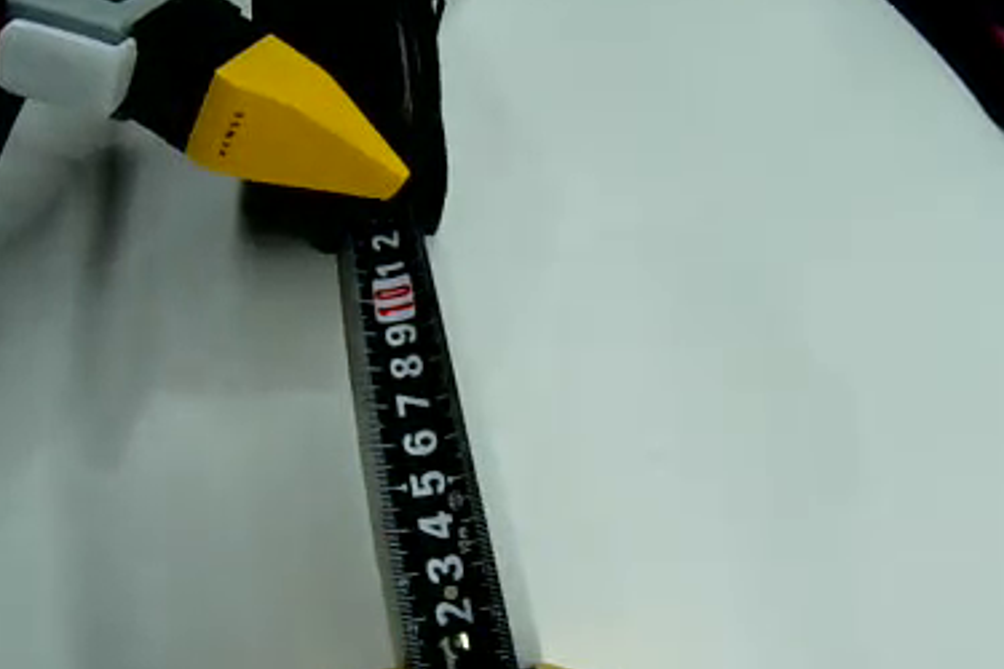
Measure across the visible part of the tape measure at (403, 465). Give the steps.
Real span ~ 2.2 cm
Edge pixels: (367, 474), (469, 451)
Apparent span = sqrt((469 - 367)**2 + (474 - 451)**2) = 105 px
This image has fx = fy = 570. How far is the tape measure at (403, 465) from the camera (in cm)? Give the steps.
Depth = focal length * real span / apparent span = 570 * 2.2 / 105 = 11.9 cm
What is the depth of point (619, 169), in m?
0.18
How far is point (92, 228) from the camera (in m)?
0.17
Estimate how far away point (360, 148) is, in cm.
11.3
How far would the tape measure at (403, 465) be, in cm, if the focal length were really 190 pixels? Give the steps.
Depth = focal length * real span / apparent span = 190 * 2.2 / 105 = 4.0 cm
